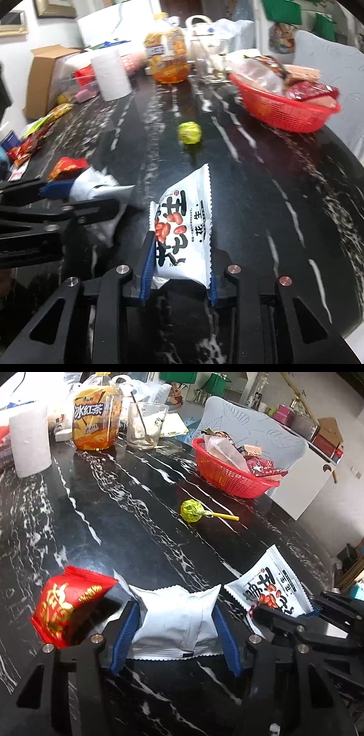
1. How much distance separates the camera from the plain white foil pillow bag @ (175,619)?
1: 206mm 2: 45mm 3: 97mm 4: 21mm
3: 97mm
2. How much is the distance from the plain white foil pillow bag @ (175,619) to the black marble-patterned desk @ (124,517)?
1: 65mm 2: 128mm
2: 128mm
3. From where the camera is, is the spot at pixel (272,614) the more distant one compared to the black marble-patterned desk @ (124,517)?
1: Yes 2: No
2: No
